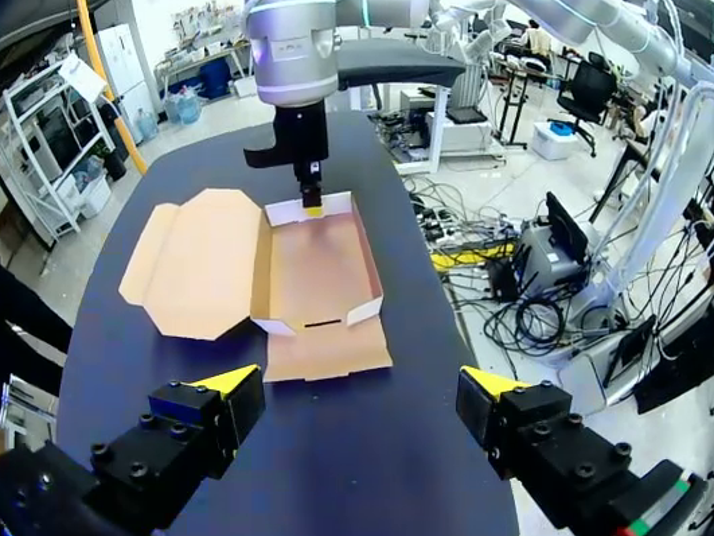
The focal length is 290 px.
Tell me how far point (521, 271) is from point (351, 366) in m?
1.067

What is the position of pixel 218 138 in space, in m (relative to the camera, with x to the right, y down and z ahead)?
(-0.406, -0.379, 0.699)

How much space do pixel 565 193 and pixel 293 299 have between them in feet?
7.246

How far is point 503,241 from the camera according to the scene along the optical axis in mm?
1326

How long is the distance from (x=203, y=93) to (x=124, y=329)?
4.617 meters

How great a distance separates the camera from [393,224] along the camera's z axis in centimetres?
43.5

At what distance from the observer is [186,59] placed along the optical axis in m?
2.848

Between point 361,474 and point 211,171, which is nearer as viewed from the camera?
point 361,474

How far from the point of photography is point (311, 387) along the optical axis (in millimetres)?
293

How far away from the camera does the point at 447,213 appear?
147.8cm

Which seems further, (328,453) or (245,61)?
(245,61)

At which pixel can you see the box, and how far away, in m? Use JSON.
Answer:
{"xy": [311, 268], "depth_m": 0.387}

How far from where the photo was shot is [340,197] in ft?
1.406

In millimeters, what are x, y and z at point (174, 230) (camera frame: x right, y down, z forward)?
(-263, -53, 346)

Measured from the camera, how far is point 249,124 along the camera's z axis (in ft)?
8.452

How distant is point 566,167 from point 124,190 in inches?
168.23

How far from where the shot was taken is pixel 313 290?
366mm
